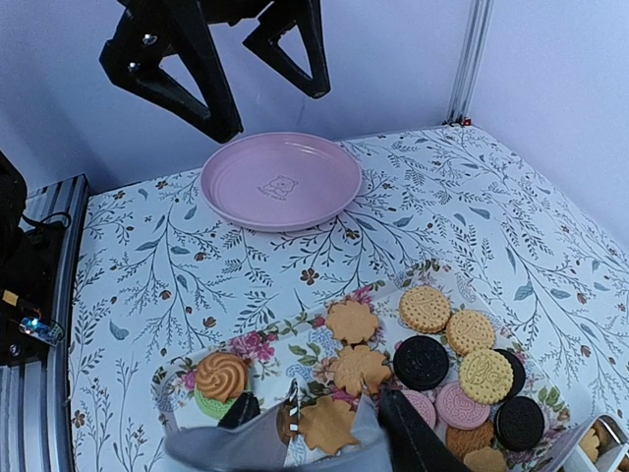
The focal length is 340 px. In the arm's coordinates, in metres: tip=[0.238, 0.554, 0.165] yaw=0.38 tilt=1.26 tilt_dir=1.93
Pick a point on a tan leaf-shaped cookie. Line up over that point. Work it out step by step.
Tan leaf-shaped cookie: at (326, 422)
Spot straight below the gripper: (311, 466)
Offset right in the image ≈ 0.011 m
Offset up in the image ≈ 0.030 m
Image right, in the arm's axes = (cos(yaw), sin(yaw)) = (cos(0.38), sin(0.38)) = (0.929, 0.371)
Image up, in the arm's axes = (-sin(yaw), cos(yaw)) = (-0.371, 0.929)
Move = offset right × image right + offset up × image up = 0.011 × (0.929, 0.371) + 0.030 × (-0.371, 0.929) = (-0.001, 0.032) m
New position = tip + move = (0.238, 0.554) + (-0.001, 0.032) = (0.237, 0.586) m
Distance to move = √((-0.001)² + 0.032²) = 0.032 m
Lined up before the move (within 0.02 m)? 0.032 ≥ 0.02, so no
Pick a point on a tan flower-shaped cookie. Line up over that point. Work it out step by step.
Tan flower-shaped cookie: at (352, 324)
Spot straight below the gripper: (311, 466)
Offset right in the image ≈ 0.034 m
Offset up in the image ≈ 0.112 m
Image right, in the arm's axes = (cos(yaw), sin(yaw)) = (cos(0.38), sin(0.38)) = (0.929, 0.371)
Image up, in the arm's axes = (-sin(yaw), cos(yaw)) = (-0.371, 0.929)
Move = offset right × image right + offset up × image up = 0.034 × (0.929, 0.371) + 0.112 × (-0.371, 0.929) = (-0.010, 0.117) m
New position = tip + move = (0.238, 0.554) + (-0.010, 0.117) = (0.228, 0.671) m
Distance to move = √((-0.010)² + 0.117²) = 0.117 m
Lined up before the move (within 0.02 m)? 0.117 ≥ 0.02, so no
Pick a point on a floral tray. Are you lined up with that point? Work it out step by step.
Floral tray: at (298, 348)
Spot straight below the gripper: (311, 466)
Offset right in the image ≈ -0.010 m
Offset up in the image ≈ 0.097 m
Image right, in the arm's axes = (cos(yaw), sin(yaw)) = (cos(0.38), sin(0.38)) = (0.929, 0.371)
Image up, in the arm's axes = (-sin(yaw), cos(yaw)) = (-0.371, 0.929)
Move = offset right × image right + offset up × image up = -0.010 × (0.929, 0.371) + 0.097 × (-0.371, 0.929) = (-0.045, 0.086) m
New position = tip + move = (0.238, 0.554) + (-0.045, 0.086) = (0.193, 0.640) m
Distance to move = √((-0.045)² + 0.086²) = 0.097 m
Lined up (within 0.02 m)? 0.097 ≥ 0.02, so no
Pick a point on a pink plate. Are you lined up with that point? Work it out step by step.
Pink plate: at (271, 181)
Spot straight below the gripper: (311, 466)
Offset right in the image ≈ -0.049 m
Offset up in the image ≈ 0.323 m
Image right, in the arm's axes = (cos(yaw), sin(yaw)) = (cos(0.38), sin(0.38)) = (0.929, 0.371)
Image up, in the arm's axes = (-sin(yaw), cos(yaw)) = (-0.371, 0.929)
Move = offset right × image right + offset up × image up = -0.049 × (0.929, 0.371) + 0.323 × (-0.371, 0.929) = (-0.165, 0.282) m
New position = tip + move = (0.238, 0.554) + (-0.165, 0.282) = (0.073, 0.836) m
Distance to move = √((-0.165)² + 0.282²) = 0.327 m
Lined up (within 0.02 m)? 0.327 ≥ 0.02, so no
